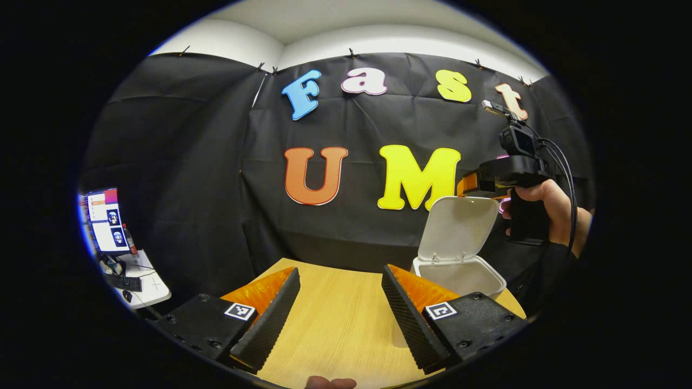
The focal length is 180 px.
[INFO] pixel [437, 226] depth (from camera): 33.8 centimeters
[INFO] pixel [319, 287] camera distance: 56.2 centimeters
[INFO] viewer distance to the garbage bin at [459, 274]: 33.7 centimeters
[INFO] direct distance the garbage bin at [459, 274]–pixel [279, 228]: 75.4 centimeters
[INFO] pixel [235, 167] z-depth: 72.0 centimeters
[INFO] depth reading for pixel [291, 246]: 76.9 centimeters
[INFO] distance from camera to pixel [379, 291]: 55.0 centimeters
